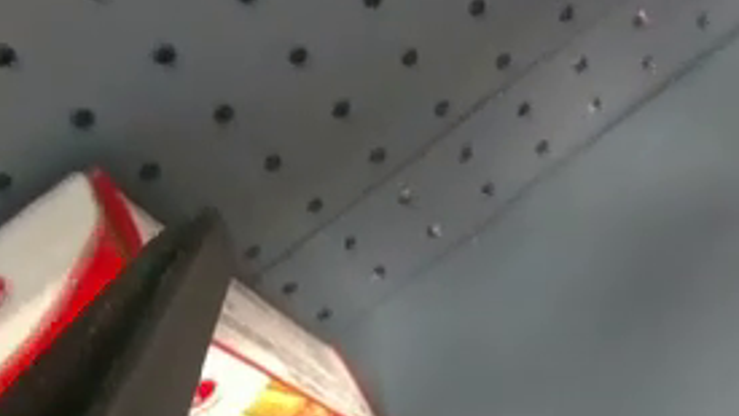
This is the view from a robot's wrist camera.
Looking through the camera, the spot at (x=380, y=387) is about 12.0 inches away.
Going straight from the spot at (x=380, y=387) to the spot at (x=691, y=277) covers 4.4 inches.
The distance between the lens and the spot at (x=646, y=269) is 11.4 inches.
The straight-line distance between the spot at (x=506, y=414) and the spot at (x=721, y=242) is 3.7 inches.
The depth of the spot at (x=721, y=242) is 11.2 inches.
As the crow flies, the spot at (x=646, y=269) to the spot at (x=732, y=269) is 1.1 inches.
